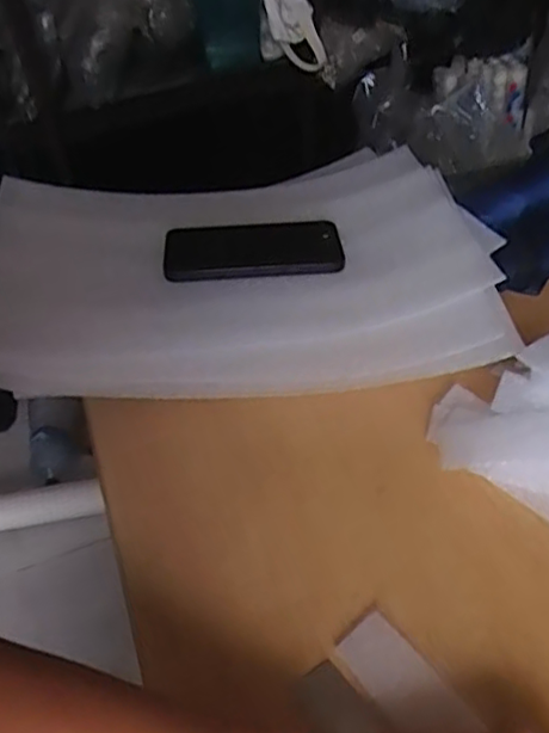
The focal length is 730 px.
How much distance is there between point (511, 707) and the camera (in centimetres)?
38.4

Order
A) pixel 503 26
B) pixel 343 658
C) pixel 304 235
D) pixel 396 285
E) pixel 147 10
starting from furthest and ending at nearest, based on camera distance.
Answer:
pixel 503 26
pixel 147 10
pixel 304 235
pixel 396 285
pixel 343 658

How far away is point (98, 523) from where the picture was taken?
54.76 inches

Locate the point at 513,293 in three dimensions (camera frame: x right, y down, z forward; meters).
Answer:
(0.210, -0.065, 0.640)

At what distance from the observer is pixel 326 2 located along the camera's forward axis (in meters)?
1.370

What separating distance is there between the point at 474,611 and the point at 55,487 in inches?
43.73

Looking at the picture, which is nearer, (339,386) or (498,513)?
(498,513)

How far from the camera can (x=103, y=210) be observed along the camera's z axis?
691 millimetres

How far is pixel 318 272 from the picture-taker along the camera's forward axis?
61.7 centimetres

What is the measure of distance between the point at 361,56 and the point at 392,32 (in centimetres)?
8.0

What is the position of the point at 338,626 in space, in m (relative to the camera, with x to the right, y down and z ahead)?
(0.037, 0.149, 0.427)

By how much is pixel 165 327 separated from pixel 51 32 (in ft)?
2.834

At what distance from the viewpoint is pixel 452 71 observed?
1.417 meters

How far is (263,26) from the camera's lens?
1294mm

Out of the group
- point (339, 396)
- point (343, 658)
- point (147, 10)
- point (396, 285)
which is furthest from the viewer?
point (147, 10)

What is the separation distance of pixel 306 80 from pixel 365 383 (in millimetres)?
1007

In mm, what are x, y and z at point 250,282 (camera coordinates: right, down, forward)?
(-21, -71, 613)

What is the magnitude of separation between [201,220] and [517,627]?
1.429ft

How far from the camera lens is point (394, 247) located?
0.622 meters

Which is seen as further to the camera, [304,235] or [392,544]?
[304,235]

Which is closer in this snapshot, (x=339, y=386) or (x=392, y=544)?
(x=392, y=544)

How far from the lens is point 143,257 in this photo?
2.063 feet

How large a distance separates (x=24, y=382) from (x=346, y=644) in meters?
0.284
